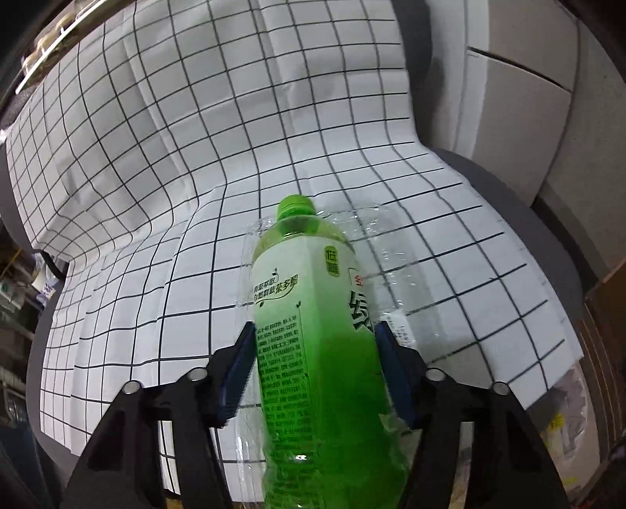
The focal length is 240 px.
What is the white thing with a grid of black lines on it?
It is a checked cloth draped over what looks like a chair.

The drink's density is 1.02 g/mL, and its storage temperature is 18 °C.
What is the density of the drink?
The drink's density is 1.02 g/mL.

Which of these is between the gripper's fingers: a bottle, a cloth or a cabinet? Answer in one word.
Bottle

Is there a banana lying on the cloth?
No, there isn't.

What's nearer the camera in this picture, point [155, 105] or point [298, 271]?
Point [298, 271]

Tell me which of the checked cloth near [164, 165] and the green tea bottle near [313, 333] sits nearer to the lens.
The green tea bottle

